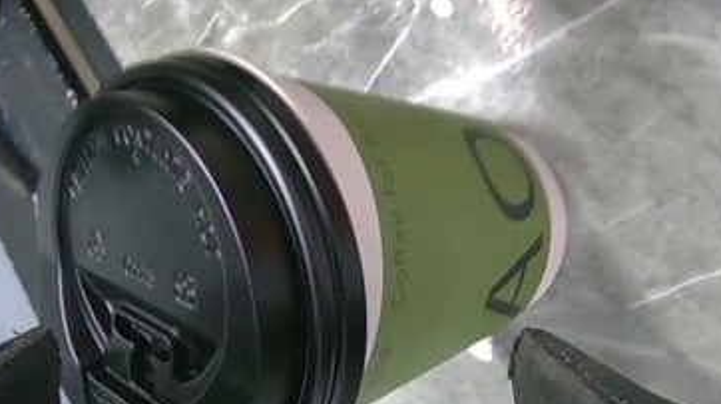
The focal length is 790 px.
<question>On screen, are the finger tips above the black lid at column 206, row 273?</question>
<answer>No.</answer>
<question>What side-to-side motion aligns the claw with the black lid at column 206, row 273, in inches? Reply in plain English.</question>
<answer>With respect to the gripper tips, the lateral displacement of the black lid at column 206, row 273 is 0.5 in to the left.</answer>
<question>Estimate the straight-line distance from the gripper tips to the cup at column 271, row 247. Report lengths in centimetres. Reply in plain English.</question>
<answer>The straight-line distance between the gripper tips and the cup at column 271, row 247 is 2.6 cm.</answer>
